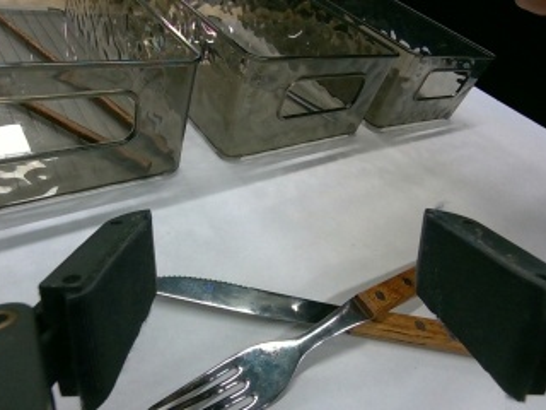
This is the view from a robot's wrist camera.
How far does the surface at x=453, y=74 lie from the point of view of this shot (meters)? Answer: 0.372
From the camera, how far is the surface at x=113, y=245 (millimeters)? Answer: 75
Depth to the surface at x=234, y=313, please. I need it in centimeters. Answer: 17.7
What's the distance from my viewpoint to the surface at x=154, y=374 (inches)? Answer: 5.7
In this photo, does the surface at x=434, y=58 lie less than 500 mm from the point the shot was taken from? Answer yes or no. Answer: yes
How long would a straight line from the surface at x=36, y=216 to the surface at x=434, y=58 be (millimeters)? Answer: 329
